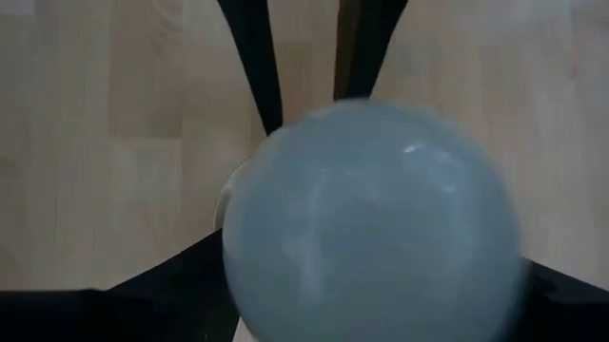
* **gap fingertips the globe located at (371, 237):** 48 millimeters
